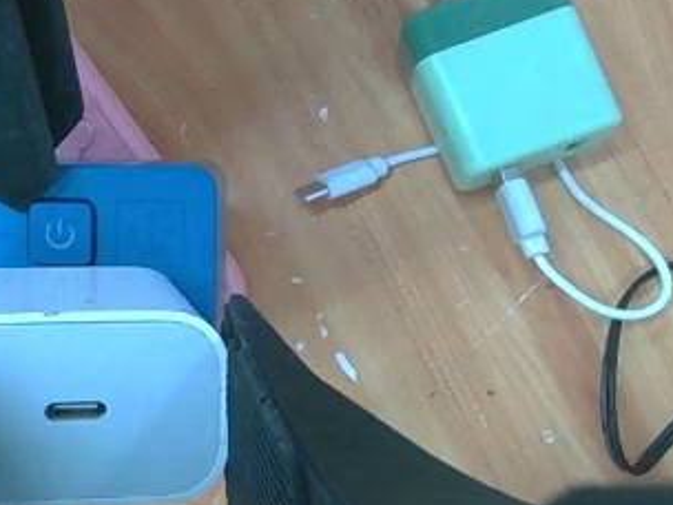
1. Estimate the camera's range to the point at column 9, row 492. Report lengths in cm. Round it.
The point at column 9, row 492 sits about 13 cm away.
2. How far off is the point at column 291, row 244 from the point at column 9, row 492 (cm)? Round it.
About 15 cm apart.
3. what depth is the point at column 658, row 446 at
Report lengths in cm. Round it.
The depth is 27 cm.
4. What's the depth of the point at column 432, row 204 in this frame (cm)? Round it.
It's about 27 cm away.
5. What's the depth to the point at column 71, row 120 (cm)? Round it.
It's 18 cm away.
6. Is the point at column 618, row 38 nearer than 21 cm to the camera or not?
no
